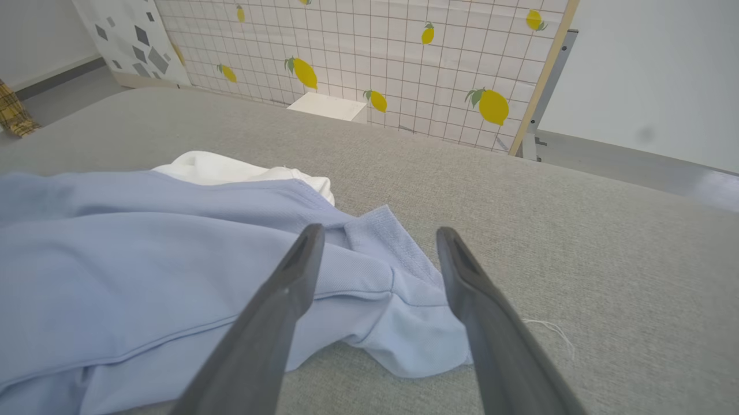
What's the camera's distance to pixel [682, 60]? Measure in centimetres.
67.4 centimetres.

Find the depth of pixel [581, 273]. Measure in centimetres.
22.1 centimetres.

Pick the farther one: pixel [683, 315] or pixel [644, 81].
Pixel [644, 81].

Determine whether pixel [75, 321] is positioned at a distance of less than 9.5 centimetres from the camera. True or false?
False.

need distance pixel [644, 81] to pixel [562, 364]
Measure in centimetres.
93.6 centimetres.

